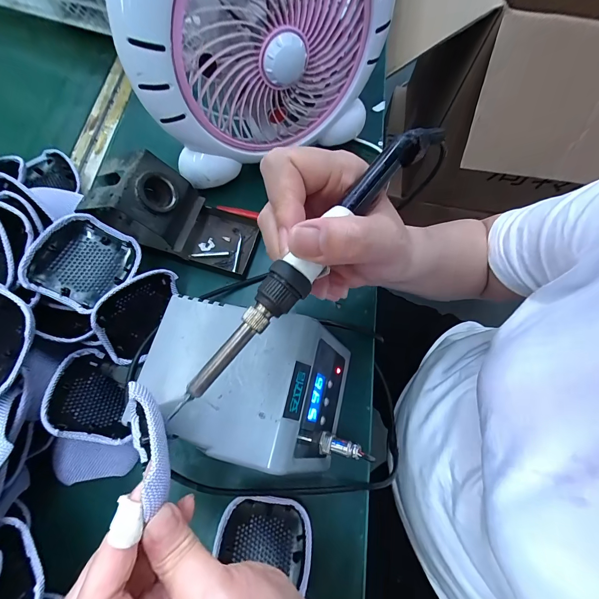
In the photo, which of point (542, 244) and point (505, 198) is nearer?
point (542, 244)

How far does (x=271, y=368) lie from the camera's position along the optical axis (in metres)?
0.232

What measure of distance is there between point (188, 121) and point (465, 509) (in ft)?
1.508

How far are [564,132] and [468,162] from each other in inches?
5.26

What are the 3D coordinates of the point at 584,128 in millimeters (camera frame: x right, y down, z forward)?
(417, -249, 462)

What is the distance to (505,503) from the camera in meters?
0.219

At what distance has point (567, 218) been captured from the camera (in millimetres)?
249

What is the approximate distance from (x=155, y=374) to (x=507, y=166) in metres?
0.579

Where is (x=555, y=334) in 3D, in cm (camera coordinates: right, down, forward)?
(18.2, 2.5, 22.4)

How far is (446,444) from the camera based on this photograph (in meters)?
0.340

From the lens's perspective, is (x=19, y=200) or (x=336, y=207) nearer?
(x=336, y=207)

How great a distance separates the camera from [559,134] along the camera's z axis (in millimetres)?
466

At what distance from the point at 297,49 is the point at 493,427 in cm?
35.4

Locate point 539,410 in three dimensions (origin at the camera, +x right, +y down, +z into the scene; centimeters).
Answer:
(16.1, 7.4, 21.2)

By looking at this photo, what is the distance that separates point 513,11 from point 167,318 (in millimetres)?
572

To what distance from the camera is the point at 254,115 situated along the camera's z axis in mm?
345

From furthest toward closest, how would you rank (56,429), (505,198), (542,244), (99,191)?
(505,198) → (99,191) → (542,244) → (56,429)

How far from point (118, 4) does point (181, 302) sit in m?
0.218

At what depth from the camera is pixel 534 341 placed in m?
0.236

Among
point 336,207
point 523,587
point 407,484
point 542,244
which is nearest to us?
point 336,207

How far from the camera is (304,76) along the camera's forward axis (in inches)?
12.20

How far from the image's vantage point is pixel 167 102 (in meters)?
0.280
